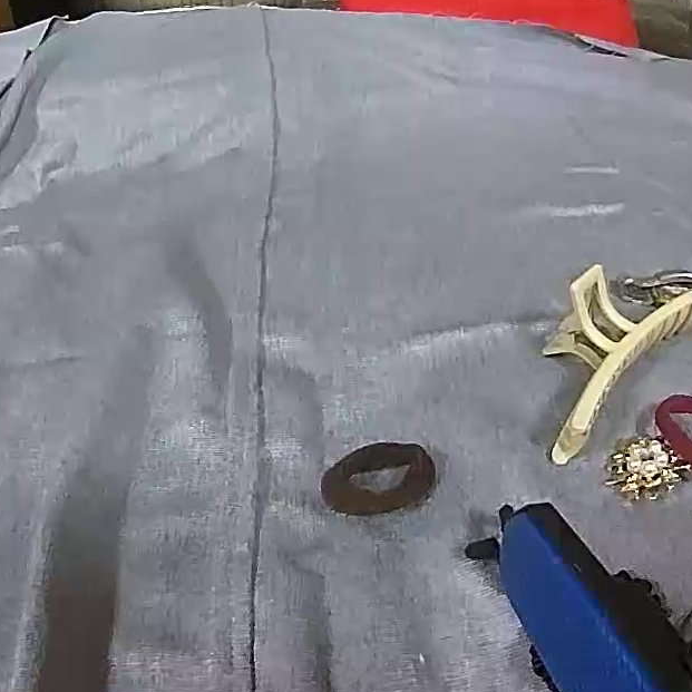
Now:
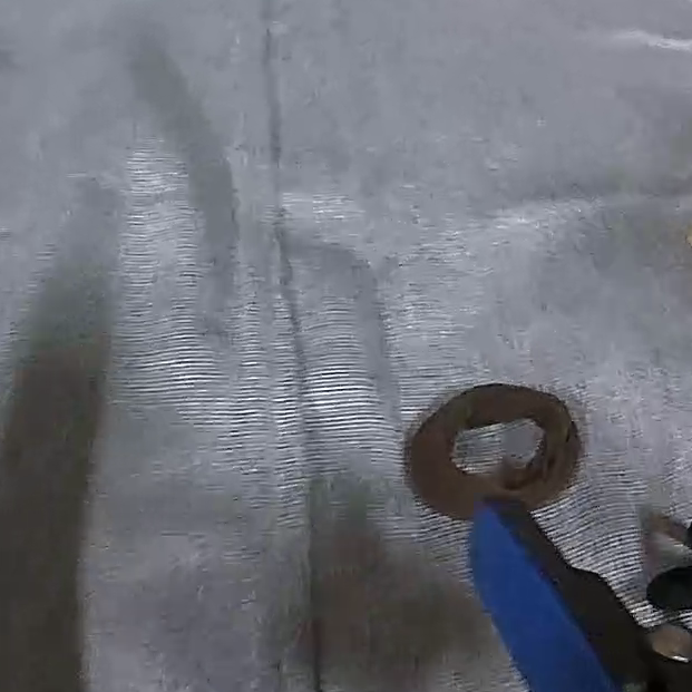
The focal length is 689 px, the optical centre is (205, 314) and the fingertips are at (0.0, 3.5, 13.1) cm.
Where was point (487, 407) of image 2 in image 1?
[379, 457]
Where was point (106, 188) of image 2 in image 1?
[150, 330]
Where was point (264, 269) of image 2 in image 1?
[245, 380]
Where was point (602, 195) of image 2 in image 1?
[478, 327]
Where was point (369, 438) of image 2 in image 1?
[299, 471]
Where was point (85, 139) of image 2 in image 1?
[136, 300]
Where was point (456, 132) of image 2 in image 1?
[384, 293]
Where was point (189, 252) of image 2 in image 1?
[199, 367]
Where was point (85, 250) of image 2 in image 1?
[133, 367]
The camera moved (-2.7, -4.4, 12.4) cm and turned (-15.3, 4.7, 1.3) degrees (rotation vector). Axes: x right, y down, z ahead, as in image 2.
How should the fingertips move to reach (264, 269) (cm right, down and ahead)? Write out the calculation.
Same point in image 1: (245, 380)
Lens distortion: small
With the camera's turn undone = (245, 380) rotated by (15.3, -4.7, -1.3) degrees = (188, 194)
Disparity in x = 188 − 264 = -76 px
Pixels from centre = 188 − 205 = -17 px
Depth = (focal length × move right − pixels from centre × move ahead) ÷ disparity = (689 × (-2.7) − (-17) × 12.4) ÷ (-76) = (-1860.3 − (-210.8)) ÷ (-76) = -1649.5 ÷ (-76) = 21.7 cm
Right of the camera = (x − centre x) × depth ÷ focal length = (264 − 205) × 21.7 ÷ 689 = 1.9 cm
Down from the camera = (y − centre y) × depth ÷ focal length = (269 − 314) × 21.7 ÷ 689 = -1.4 cm
From the fingertips = (right, down, depth) − fingertips = (1.9, -1.4, 21.7) − (0.0, 3.5, 13.1) = (1.9, -4.9, 8.6) cm
Would the fingertips close on that exact spot? no
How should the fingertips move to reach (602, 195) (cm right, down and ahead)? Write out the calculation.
Same point in image 1: (478, 327)
Lens distortion: too large to triangulate
Depth by eye ≈ 21.2 cm
Right of the camera ≈ 14.1 cm
Down from the camera ≈ -4.2 cm
From the fingertips = (right, down, depth) − fingertips = (14.1, -4.2, 21.2) − (0.0, 3.5, 13.1) = (14.1, -7.7, 8.1) cm
Would the fingertips close on that exact spot? no
